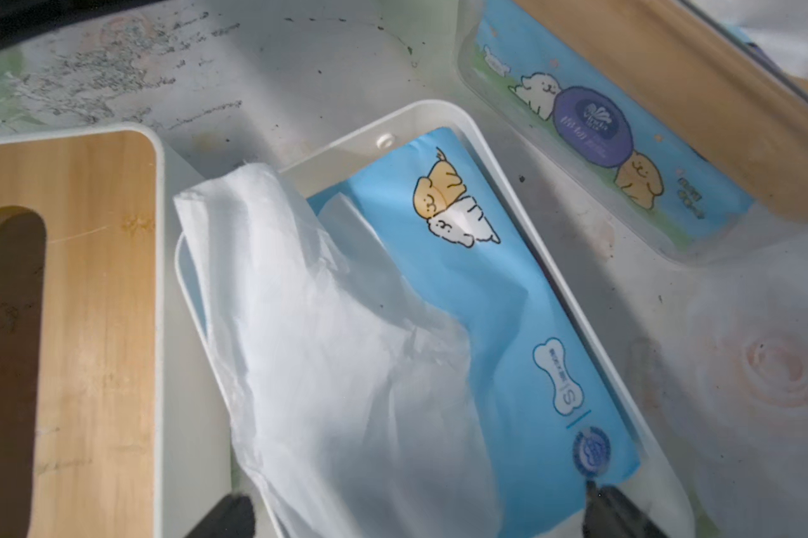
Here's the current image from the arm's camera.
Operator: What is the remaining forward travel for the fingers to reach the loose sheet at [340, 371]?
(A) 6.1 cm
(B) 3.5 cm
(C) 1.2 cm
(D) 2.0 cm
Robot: (B)
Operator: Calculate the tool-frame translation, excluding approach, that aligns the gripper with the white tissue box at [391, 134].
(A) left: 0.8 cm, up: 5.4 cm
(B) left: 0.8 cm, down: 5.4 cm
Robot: (A)
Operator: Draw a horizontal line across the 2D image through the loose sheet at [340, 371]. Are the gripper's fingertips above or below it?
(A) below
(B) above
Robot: (A)
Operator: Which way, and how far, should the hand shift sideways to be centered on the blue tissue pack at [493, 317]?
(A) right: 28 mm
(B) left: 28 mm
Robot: (A)
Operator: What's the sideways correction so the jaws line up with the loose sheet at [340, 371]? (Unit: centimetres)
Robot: Left: 2.0 cm.
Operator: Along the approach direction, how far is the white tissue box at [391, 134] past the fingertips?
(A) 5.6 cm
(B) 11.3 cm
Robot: (B)
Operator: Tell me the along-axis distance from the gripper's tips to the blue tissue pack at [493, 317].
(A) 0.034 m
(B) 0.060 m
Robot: (B)
